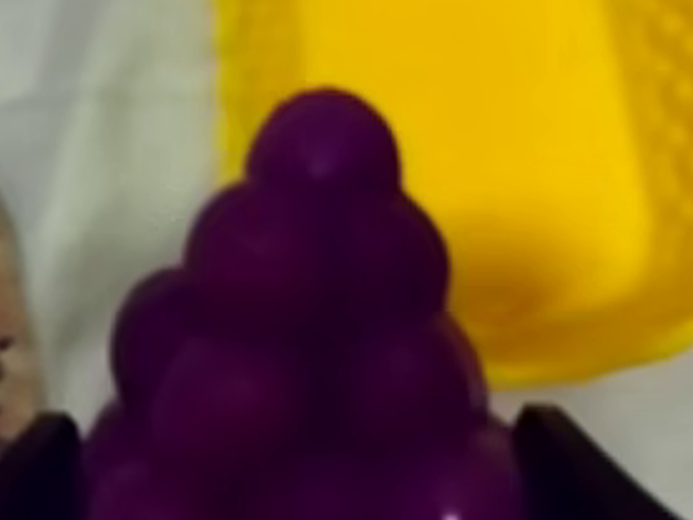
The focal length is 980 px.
Query: Camera-to-surface at (101, 61) range in millimetres? Leave out the unit.
Result: 370
Query: Please tell me the depth of the surface at (144, 23) as seen from the camera. [millimetres] Leave out the unit.
Result: 373
Query: how far away is the surface at (578, 154) from the surface at (99, 139)
[millimetres] Leave out the unit.
Result: 184
Query: The surface at (578, 154) is less than 200 mm from camera, true? (Y/N)
Result: N
Query: Estimate how far from the lens the surface at (515, 305) is. [millimetres] Leave out the unit.
Result: 354
Query: Need depth of the surface at (603, 13) from the camera. [millimetres] Leave out the unit.
Result: 376
